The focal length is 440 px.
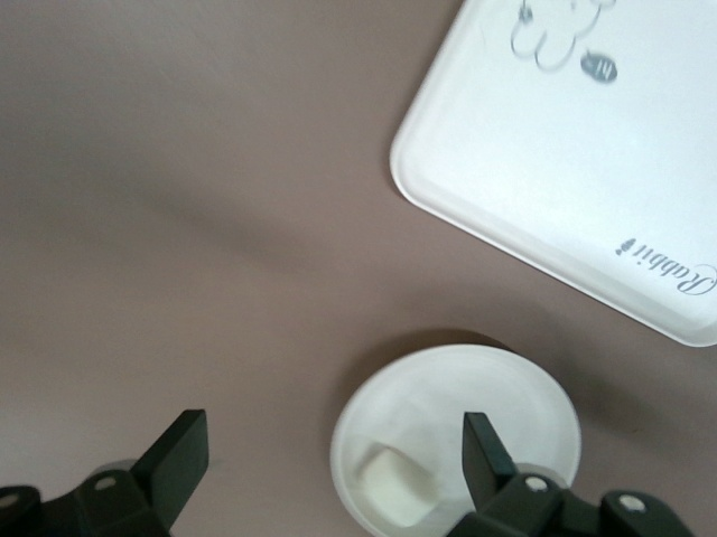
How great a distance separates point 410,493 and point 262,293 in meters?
0.214

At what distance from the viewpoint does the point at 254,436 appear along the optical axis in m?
0.369

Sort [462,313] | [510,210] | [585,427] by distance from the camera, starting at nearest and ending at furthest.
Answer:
[510,210], [462,313], [585,427]

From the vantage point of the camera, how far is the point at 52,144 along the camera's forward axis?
306 mm

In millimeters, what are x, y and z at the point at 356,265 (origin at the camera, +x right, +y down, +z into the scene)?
(-4, -6, 331)

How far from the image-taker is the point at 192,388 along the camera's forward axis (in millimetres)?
356

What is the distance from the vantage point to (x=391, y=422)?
36.0cm

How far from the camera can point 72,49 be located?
29.0cm

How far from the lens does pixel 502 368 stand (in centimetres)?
34.2

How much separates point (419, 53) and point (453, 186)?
0.304 feet

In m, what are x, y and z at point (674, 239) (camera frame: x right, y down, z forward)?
(0.235, -0.025, 0.323)

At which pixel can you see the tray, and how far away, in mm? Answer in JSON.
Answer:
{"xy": [582, 156], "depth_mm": 306}

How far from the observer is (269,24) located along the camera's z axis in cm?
28.7

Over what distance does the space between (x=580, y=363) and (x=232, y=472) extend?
311mm

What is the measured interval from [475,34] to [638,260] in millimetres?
205

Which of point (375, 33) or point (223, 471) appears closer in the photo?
point (375, 33)

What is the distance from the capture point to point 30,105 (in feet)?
0.981

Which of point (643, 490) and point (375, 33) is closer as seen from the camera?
point (375, 33)
